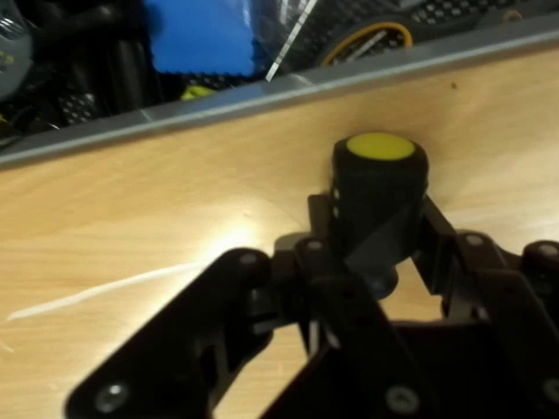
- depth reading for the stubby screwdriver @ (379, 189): 13.1cm
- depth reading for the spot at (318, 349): 9.6cm
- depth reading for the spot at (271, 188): 17.9cm
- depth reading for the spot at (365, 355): 7.4cm
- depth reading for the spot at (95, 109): 32.7cm
